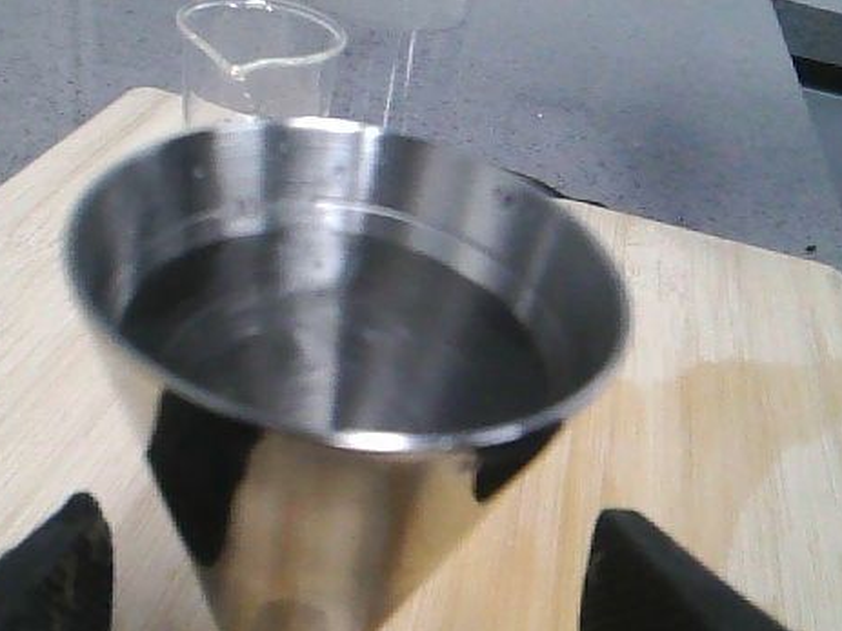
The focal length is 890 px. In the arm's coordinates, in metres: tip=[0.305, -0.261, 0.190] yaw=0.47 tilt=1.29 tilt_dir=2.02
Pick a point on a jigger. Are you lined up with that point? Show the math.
Jigger: at (351, 319)
Where the gripper would land, going straight down: (352, 565)
Offset right in the picture ≈ -0.004 m
Offset up in the picture ≈ 0.000 m
Picture right, in the arm's axes = (cos(yaw), sin(yaw)) = (cos(0.47), sin(0.47)) = (0.892, 0.453)
Picture up, in the arm's axes = (-sin(yaw), cos(yaw)) = (-0.453, 0.892)
Move = offset right × picture right + offset up × picture up = -0.004 × (0.892, 0.453) + 0.000 × (-0.453, 0.892) = (-0.004, -0.002) m
New position = tip + move = (0.305, -0.261) + (-0.004, -0.002) = (0.301, -0.263) m
Distance to move = √((-0.004)² + (-0.002)²) = 0.004 m
Lined up (within 0.02 m)? 0.004 < 0.02, so yes
